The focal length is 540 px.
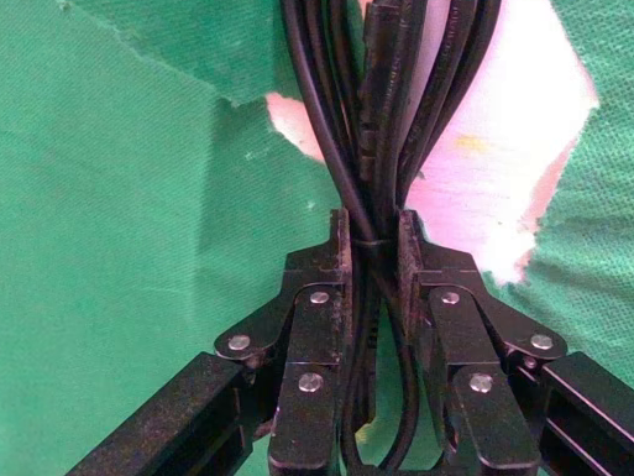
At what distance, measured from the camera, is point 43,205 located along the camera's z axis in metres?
0.26

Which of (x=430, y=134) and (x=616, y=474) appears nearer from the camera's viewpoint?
(x=616, y=474)

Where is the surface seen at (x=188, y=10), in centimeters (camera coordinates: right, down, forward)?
(-3.3, -5.8, 13.7)

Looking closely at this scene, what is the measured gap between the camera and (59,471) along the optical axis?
35.7 centimetres

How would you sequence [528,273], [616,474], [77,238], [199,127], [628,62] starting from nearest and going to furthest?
1. [616,474]
2. [628,62]
3. [528,273]
4. [199,127]
5. [77,238]

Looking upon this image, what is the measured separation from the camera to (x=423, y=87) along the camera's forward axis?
0.16 meters

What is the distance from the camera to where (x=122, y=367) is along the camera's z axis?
0.28m

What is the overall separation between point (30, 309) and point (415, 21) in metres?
0.26

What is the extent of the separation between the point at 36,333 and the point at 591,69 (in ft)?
0.97

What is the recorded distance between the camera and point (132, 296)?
0.842 ft

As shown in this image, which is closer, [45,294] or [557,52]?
[557,52]

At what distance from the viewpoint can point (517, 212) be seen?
160 millimetres

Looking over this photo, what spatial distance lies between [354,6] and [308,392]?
0.11 metres

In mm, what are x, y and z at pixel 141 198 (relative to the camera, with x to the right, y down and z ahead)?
(-73, -17, 229)

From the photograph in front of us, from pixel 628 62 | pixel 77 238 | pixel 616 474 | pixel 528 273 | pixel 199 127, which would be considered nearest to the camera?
pixel 616 474

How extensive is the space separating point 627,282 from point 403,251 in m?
0.07

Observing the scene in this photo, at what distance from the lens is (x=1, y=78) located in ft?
0.77

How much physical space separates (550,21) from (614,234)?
0.205 ft

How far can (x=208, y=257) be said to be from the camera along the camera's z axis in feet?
0.74

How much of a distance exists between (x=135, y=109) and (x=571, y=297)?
0.17 metres

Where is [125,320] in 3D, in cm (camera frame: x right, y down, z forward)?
(-9.3, 4.0, 26.6)

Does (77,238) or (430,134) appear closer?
(430,134)

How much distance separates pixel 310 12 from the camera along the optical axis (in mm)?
150
